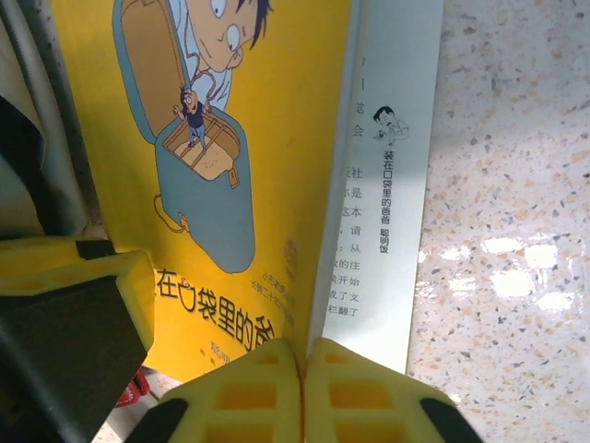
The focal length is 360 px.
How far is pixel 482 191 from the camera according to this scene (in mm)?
134

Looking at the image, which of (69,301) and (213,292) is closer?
(69,301)

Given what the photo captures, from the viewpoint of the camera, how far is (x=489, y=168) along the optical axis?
0.427ft

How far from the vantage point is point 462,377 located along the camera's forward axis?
0.165m

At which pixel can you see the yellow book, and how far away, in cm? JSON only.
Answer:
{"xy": [241, 138], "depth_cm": 11.7}

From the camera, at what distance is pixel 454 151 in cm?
13.1

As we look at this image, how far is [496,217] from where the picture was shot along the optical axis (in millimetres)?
136

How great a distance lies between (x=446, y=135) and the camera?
0.129 metres

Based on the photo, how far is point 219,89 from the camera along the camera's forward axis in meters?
0.118

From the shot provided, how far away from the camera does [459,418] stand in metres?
0.057

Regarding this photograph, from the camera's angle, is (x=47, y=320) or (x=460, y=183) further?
(x=460, y=183)

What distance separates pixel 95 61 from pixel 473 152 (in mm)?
148

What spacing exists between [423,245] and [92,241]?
0.147 meters

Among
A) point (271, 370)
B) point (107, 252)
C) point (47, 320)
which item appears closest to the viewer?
point (271, 370)

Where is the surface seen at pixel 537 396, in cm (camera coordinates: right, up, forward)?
(10.8, -7.6, 15.9)

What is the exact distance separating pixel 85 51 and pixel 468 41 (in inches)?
5.60

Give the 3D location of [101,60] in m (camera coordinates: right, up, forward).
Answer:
(-0.075, 0.064, 0.138)

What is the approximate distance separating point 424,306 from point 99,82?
0.164 m
